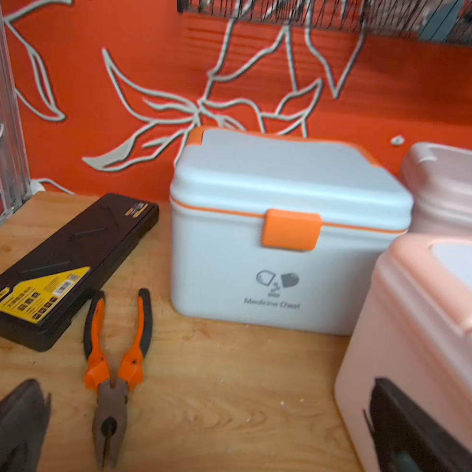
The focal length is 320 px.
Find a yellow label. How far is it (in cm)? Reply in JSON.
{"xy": [36, 294], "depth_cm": 31.1}
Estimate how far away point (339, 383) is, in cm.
27.2
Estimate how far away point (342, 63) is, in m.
0.450
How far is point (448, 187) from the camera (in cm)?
30.2
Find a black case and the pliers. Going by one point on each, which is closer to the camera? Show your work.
Black case: at (96, 240), depth ≈ 39.3 cm
Pliers: at (109, 421), depth ≈ 23.3 cm
Compare the depths: 23.3 < 39.3
Closer to the camera: pliers
